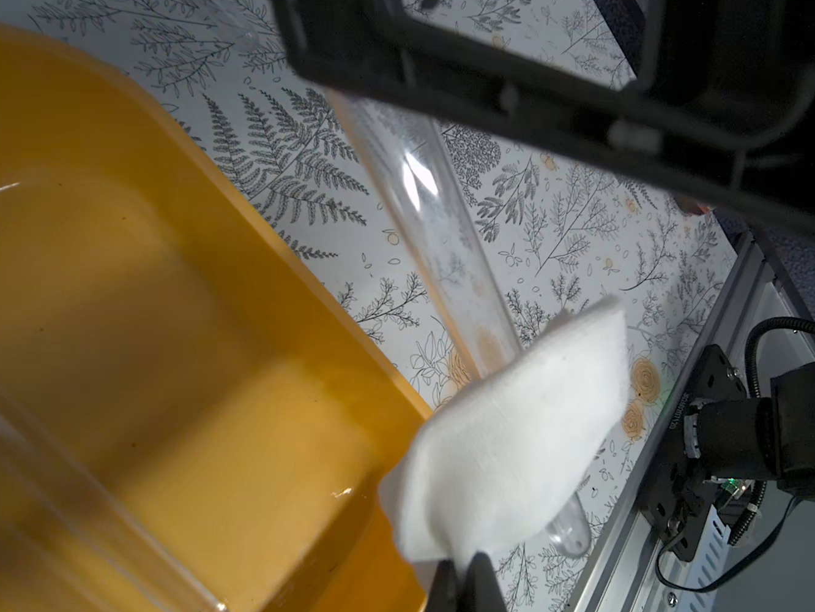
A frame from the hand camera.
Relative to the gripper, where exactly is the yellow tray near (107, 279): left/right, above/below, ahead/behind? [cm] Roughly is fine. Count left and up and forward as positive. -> 15, 3, 11
